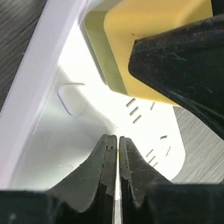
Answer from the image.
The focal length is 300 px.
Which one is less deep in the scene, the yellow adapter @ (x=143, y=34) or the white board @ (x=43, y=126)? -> The yellow adapter
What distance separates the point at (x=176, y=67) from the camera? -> 0.093 m
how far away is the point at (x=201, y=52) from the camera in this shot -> 0.083 m
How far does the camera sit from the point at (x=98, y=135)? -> 0.151 m
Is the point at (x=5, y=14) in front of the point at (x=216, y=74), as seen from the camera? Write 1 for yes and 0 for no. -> 0
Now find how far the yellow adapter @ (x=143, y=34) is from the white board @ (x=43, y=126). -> 0.059 m
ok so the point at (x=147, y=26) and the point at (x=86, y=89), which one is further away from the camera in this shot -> The point at (x=86, y=89)
